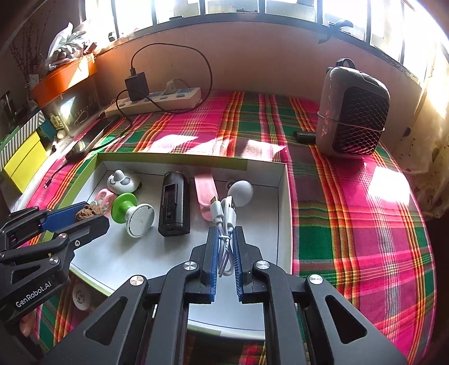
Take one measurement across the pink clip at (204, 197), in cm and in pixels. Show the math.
Real span ≈ 1.7 cm
Edges: (197, 199), (217, 195)
Apparent span = sqrt((217 - 197)^2 + (199 - 195)^2) = 20 px
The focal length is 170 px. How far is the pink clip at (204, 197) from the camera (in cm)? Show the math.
Depth = focal length * real span / apparent span = 170 * 1.7 / 20 = 14.4 cm
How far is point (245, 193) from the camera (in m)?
0.154
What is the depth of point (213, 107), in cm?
32.5
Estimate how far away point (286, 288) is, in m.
0.060
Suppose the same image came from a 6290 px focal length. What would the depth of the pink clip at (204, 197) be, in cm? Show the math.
Depth = focal length * real span / apparent span = 6290 * 1.7 / 20 = 534.6 cm
